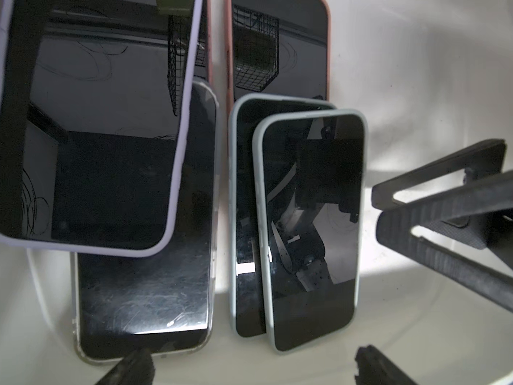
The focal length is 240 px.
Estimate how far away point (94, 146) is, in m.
0.11
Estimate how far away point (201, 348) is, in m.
0.15
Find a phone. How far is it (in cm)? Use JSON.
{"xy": [309, 170], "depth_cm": 14.9}
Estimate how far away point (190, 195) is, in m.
0.14
